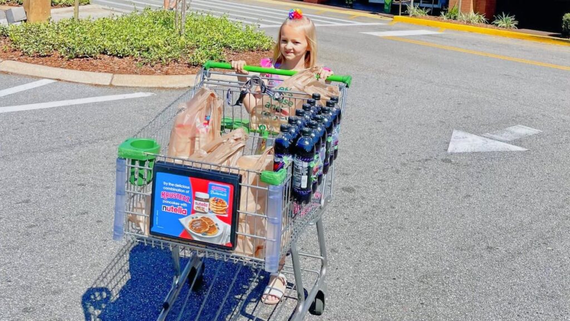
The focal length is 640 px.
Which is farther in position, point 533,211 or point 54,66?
point 54,66

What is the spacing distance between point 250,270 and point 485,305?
149cm

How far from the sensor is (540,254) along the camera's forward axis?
15.3 ft

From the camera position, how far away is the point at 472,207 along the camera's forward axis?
546 centimetres

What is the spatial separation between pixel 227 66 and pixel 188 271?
1.28 meters

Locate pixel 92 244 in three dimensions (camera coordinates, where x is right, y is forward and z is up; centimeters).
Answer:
(-133, 445, -58)

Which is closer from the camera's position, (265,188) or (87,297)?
(265,188)

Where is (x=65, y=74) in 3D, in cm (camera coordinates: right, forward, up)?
(-308, 907, 121)

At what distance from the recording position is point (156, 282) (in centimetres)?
402

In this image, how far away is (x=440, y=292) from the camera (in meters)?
4.10

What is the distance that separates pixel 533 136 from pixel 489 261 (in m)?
3.49

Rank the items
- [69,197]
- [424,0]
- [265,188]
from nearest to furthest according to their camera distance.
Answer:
[265,188], [69,197], [424,0]

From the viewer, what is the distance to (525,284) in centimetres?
424

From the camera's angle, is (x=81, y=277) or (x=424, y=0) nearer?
(x=81, y=277)

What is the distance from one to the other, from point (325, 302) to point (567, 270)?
70.8 inches

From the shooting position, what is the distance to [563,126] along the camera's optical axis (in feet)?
26.5

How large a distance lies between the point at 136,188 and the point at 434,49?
40.1ft

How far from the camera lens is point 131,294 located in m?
3.87

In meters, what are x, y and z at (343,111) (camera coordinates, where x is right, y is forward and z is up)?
(0.33, 3.65, 0.28)

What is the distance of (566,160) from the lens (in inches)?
267

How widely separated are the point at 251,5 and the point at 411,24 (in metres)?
5.82

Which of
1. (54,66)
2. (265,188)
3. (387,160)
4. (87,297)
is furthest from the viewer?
(54,66)

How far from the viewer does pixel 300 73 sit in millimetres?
3711
